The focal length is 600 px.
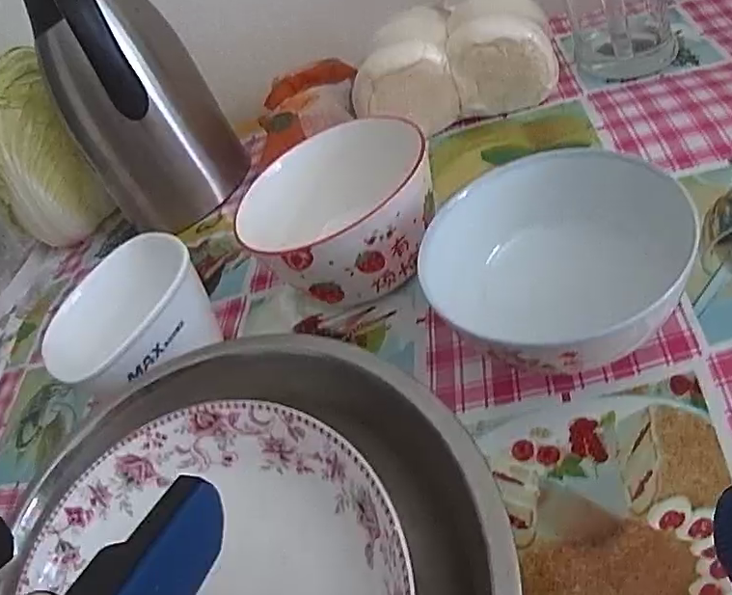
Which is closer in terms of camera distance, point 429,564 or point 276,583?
point 429,564

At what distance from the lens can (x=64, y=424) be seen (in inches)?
15.07

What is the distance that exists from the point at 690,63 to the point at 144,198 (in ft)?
1.51

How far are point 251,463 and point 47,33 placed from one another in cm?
39.3

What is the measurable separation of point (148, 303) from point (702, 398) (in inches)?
13.38

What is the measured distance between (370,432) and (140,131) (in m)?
0.36

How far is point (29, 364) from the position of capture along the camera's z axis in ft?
1.53

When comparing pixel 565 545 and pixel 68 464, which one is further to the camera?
pixel 68 464

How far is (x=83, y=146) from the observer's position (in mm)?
464

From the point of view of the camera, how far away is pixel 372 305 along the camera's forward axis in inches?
12.96

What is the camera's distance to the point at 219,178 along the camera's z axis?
505 millimetres

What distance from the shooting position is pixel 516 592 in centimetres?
13.6

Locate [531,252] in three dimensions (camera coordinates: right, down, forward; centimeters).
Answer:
(7.5, -2.1, 26.2)

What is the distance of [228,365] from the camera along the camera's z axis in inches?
10.01

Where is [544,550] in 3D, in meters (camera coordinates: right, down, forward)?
(0.063, 0.093, 0.195)

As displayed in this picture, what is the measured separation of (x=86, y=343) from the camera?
0.36 metres

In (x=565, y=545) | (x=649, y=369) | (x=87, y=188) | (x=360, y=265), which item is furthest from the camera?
(x=87, y=188)

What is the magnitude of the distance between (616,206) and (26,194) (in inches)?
21.20

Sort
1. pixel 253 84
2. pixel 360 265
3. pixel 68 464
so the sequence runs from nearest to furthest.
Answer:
pixel 68 464 < pixel 360 265 < pixel 253 84

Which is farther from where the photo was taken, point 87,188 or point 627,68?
point 87,188

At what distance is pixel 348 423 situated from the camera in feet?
0.69

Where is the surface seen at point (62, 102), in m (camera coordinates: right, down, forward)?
(-0.266, -0.164, 0.442)

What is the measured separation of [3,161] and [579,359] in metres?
0.55
